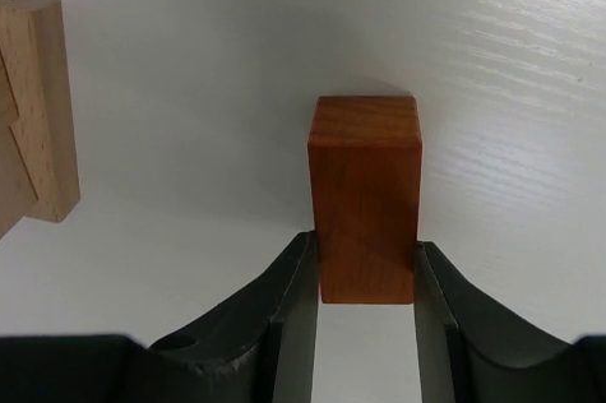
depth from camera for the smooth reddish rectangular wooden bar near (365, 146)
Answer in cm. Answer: 12.9 centimetres
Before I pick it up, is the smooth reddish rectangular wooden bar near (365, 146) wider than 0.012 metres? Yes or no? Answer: yes
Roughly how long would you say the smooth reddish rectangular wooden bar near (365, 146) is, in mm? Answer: 63 millimetres
